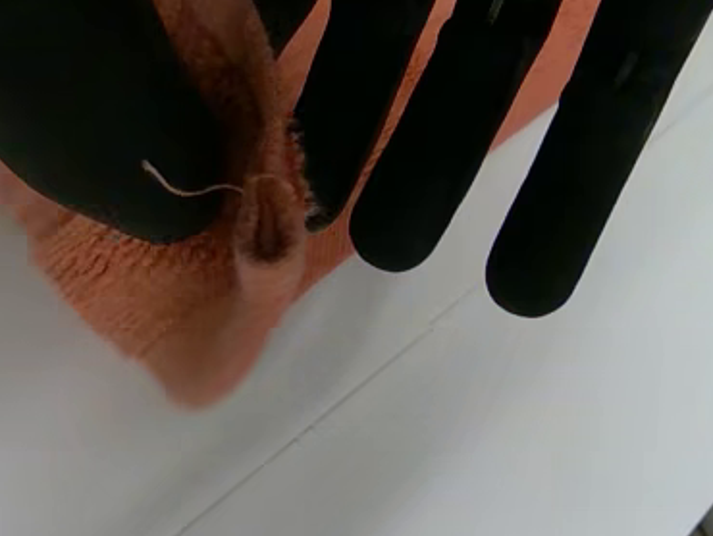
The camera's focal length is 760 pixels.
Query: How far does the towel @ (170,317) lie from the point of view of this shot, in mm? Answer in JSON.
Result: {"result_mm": 193}
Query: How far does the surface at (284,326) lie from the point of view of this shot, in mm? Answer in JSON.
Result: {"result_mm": 214}
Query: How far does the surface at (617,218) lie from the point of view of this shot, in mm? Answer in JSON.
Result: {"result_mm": 285}
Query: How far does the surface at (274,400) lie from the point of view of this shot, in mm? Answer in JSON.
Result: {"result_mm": 212}
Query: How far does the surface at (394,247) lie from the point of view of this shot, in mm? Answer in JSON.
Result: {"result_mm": 152}
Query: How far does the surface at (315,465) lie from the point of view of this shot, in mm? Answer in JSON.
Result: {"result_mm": 215}
